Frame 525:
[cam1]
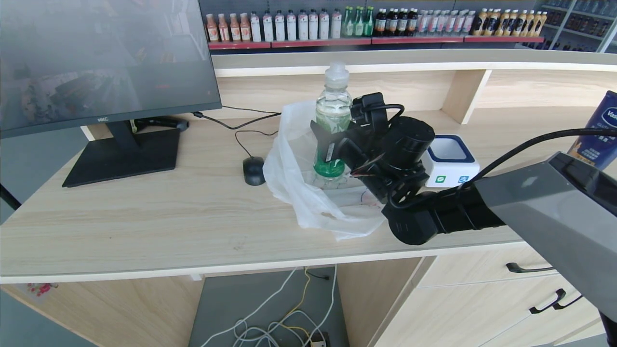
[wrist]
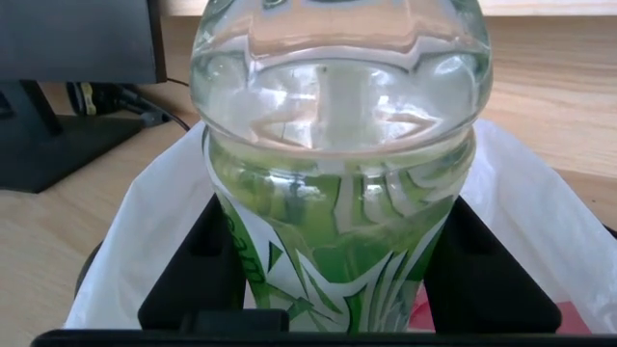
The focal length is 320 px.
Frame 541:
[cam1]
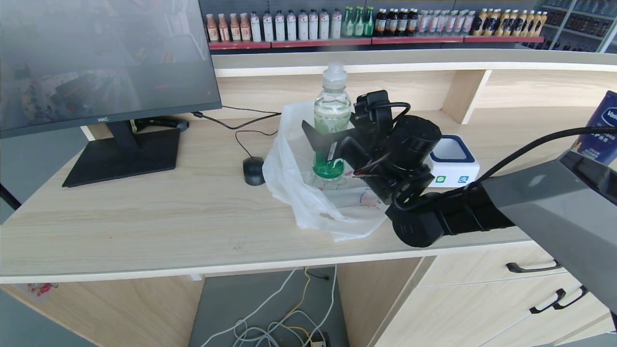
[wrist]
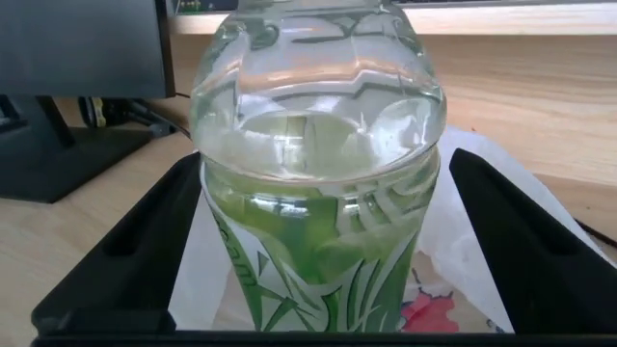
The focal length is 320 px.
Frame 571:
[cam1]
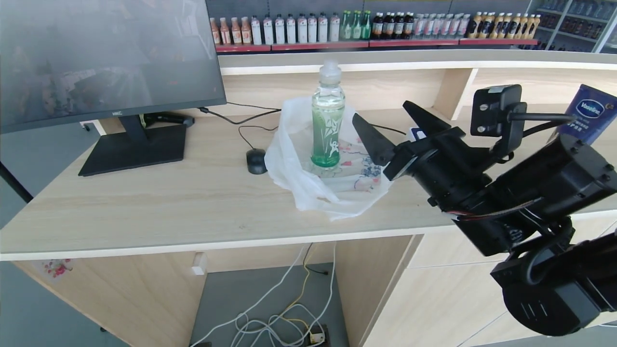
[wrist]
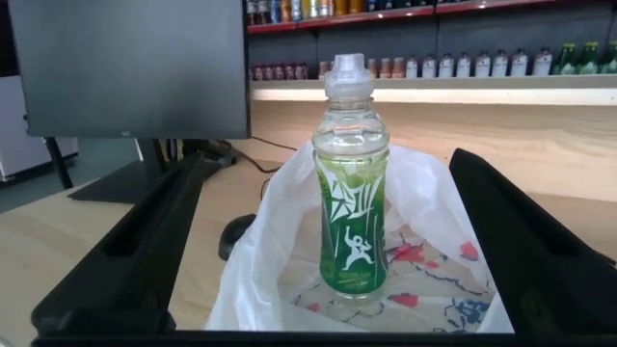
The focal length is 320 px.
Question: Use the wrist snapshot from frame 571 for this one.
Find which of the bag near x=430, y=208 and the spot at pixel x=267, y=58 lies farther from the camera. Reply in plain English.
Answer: Between the spot at pixel x=267, y=58 and the bag near x=430, y=208, the one that lies farther from the camera is the spot at pixel x=267, y=58.

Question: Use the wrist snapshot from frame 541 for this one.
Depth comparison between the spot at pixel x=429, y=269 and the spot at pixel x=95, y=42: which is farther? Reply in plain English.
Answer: Between the spot at pixel x=95, y=42 and the spot at pixel x=429, y=269, the one that lies farther from the camera is the spot at pixel x=95, y=42.

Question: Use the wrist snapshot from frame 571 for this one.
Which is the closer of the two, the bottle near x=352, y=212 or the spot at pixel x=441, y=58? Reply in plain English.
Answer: Comparing how far the bottle near x=352, y=212 and the spot at pixel x=441, y=58 are from the camera, the nearer is the bottle near x=352, y=212.

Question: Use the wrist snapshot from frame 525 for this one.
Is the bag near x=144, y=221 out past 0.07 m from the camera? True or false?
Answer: True.

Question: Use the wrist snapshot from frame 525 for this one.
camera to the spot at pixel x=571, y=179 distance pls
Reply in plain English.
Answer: The spot at pixel x=571, y=179 is at a depth of 0.317 m.

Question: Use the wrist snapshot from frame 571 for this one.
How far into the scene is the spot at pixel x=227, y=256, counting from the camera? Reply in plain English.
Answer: From the look of it, the spot at pixel x=227, y=256 is 0.395 m from the camera.

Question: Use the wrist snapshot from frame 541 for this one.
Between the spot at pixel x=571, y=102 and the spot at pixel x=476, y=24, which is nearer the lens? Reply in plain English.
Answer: In the comparison between the spot at pixel x=476, y=24 and the spot at pixel x=571, y=102, the closer to the camera is the spot at pixel x=476, y=24.

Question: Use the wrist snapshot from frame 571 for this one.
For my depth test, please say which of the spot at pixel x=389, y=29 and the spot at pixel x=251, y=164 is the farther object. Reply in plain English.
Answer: Of the spot at pixel x=389, y=29 and the spot at pixel x=251, y=164, the one sitting further away is the spot at pixel x=389, y=29.

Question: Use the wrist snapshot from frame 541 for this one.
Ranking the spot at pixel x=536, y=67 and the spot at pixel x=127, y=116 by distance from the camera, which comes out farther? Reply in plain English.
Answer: When the spot at pixel x=536, y=67 and the spot at pixel x=127, y=116 are compared by camera distance, the farther is the spot at pixel x=127, y=116.

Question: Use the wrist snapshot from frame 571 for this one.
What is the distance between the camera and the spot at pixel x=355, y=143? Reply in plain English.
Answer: The estimated depth of the spot at pixel x=355, y=143 from the camera is 0.233 m.

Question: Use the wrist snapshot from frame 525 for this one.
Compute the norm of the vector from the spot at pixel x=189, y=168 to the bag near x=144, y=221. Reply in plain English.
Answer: distance from the spot at pixel x=189, y=168 to the bag near x=144, y=221 is roughly 0.036 m

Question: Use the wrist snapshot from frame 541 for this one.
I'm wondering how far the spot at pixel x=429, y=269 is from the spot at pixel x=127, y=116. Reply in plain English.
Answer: The real-world distance between the spot at pixel x=127, y=116 and the spot at pixel x=429, y=269 is approximately 0.534 m.

